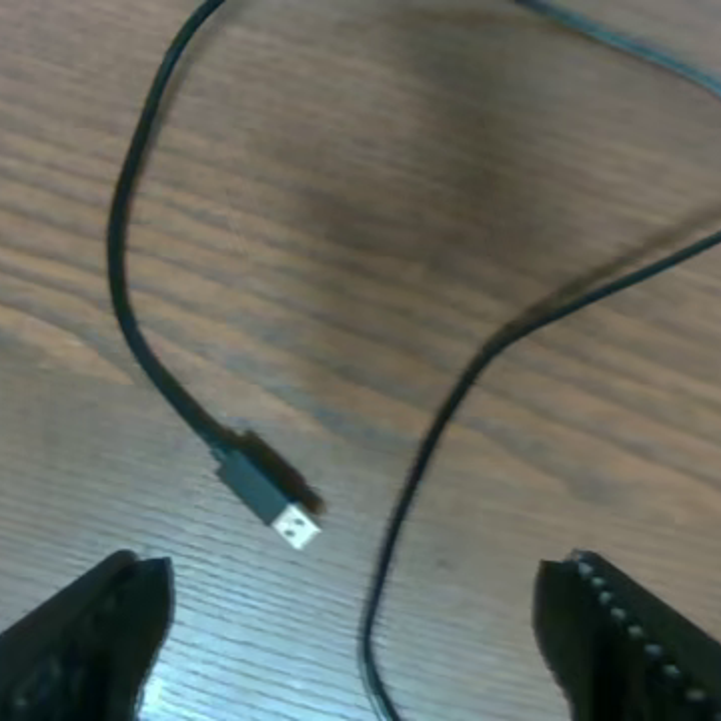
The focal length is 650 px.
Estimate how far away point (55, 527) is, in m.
0.225
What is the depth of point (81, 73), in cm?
24.1
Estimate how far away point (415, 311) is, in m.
0.238
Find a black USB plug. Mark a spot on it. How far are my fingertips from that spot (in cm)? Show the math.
Where the fingertips would meet: pixel (352, 591), depth ≈ 9.5 cm
Black USB plug: pixel (267, 483), depth ≈ 22.1 cm
Forward = object depth − fingertip depth = 22.1 − 9.5 = 12.6 cm
Right of the fingertips ≈ -3.0 cm
Down from the fingertips ≈ 0.8 cm
Total distance = √(forward² + right² + down²) = √(12.6² + (-3.0)² + 0.8²) = 13.0 cm
